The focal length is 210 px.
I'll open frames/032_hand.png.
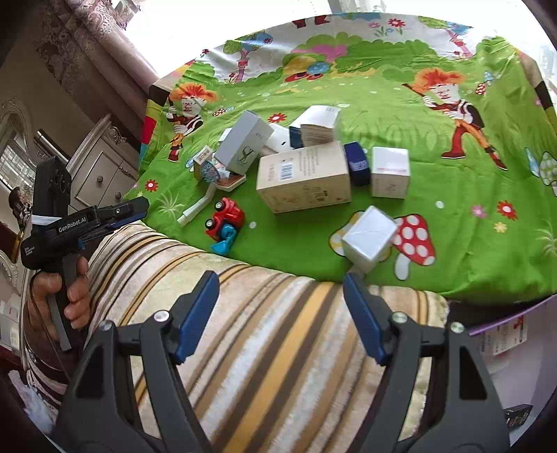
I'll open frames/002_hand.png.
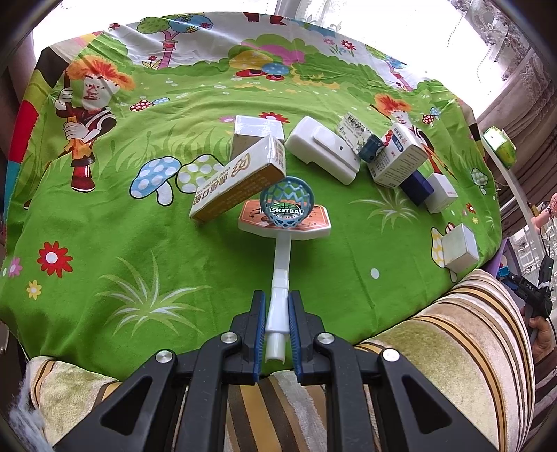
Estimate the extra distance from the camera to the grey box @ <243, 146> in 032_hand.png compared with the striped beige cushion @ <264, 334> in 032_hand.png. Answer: 146 millimeters
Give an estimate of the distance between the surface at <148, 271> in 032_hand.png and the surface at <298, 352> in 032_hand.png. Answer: 178 millimeters
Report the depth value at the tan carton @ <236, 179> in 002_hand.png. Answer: 126 millimeters
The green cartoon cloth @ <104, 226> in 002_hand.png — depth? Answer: 131 millimeters
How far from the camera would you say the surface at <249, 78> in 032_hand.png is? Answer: 490 millimeters
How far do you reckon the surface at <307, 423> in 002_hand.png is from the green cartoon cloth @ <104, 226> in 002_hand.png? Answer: 187 millimeters
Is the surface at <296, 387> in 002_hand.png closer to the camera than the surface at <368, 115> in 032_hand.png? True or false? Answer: true
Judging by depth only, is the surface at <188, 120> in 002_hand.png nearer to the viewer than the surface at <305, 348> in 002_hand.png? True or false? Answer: false
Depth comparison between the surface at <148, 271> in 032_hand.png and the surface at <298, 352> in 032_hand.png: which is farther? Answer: the surface at <148, 271> in 032_hand.png
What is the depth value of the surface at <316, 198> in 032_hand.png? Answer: 231 millimeters
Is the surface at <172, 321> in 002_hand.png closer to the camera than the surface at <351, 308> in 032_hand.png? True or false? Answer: false
